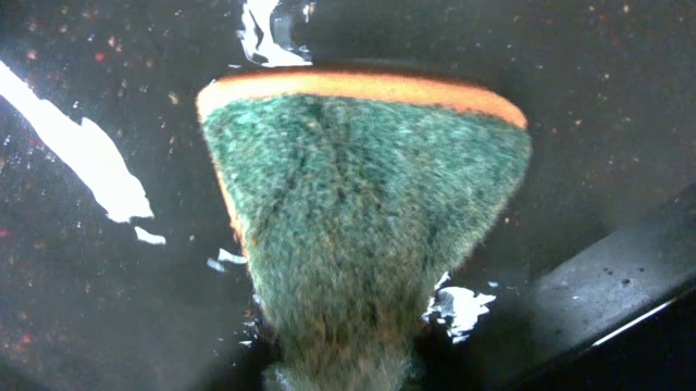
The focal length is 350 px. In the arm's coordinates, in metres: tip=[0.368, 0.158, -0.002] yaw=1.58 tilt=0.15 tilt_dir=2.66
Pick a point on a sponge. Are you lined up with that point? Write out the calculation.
Sponge: pixel (371, 162)
Going straight down, the gripper lands at: (345, 321)
Gap right in the picture ≈ 0.004 m
Gap up in the picture ≈ 0.045 m
Picture right, in the arm's axes = (cos(yaw), sin(yaw)) = (cos(1.58), sin(1.58)) = (-0.009, 1.000)
Picture up, in the arm's axes = (-sin(yaw), cos(yaw)) = (-1.000, -0.009)
Move = gap right × picture right + gap up × picture up = 0.004 × (-0.009, 1.000) + 0.045 × (-1.000, -0.009) = (-0.045, 0.004) m
Target = tip + move = (0.368, 0.158) + (-0.045, 0.004) = (0.323, 0.162) m
Length of the move = √((-0.045)² + 0.004²) = 0.045 m
Lined up (within 0.02 m)? 0.045 ≥ 0.02, so no
